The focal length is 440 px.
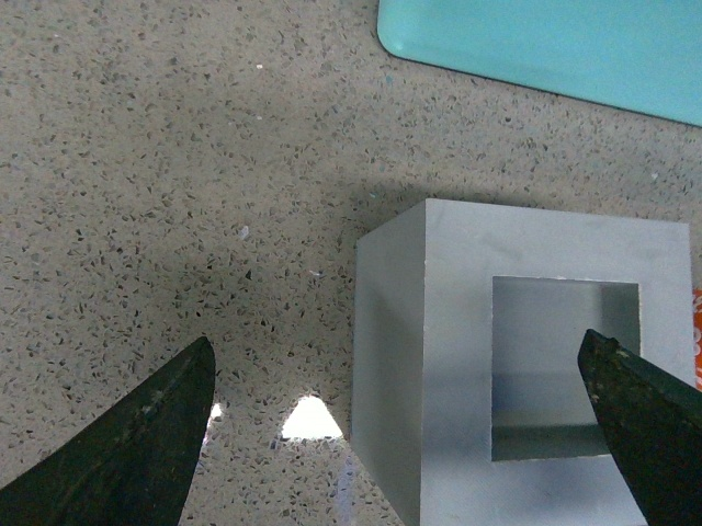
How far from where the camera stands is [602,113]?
229 mm

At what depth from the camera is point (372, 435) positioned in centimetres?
15.5

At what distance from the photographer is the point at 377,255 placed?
159mm

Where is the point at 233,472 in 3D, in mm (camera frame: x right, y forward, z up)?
(-47, 173, -81)

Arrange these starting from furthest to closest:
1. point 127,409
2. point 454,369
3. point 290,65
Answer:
point 290,65, point 454,369, point 127,409

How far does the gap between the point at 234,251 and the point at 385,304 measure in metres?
0.070

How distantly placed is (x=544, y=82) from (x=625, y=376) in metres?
0.169

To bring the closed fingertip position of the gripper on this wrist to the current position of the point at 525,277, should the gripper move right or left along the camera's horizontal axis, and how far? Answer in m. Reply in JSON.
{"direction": "right", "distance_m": 0.039}

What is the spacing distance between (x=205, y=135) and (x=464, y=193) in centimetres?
11.8

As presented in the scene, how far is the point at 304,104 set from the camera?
192mm

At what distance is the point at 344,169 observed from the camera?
0.194 m

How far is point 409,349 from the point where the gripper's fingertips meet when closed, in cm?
2.2

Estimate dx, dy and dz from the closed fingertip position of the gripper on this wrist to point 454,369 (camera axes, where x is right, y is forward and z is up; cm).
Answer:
(1.7, 1.1, -0.7)

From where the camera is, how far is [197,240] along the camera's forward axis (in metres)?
0.177

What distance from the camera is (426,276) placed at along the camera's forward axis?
114 millimetres

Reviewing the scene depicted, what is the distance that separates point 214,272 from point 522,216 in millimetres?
118

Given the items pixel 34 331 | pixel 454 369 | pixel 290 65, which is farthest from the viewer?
pixel 290 65

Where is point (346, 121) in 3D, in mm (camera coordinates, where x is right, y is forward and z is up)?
(-2, 196, 67)

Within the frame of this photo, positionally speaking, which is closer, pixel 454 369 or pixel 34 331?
pixel 454 369

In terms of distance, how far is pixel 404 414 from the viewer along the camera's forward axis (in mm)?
124

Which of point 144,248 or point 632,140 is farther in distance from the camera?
point 632,140

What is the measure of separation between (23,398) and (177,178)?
9.9cm

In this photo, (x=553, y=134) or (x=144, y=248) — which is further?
(x=553, y=134)

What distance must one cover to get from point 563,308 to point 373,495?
11.3cm

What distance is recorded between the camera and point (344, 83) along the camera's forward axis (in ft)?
0.648

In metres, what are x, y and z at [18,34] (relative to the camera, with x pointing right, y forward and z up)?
(-0.128, 0.168, 0.091)

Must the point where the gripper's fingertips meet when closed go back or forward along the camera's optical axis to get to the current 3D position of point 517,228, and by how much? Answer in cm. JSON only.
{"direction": "forward", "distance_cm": 1.9}
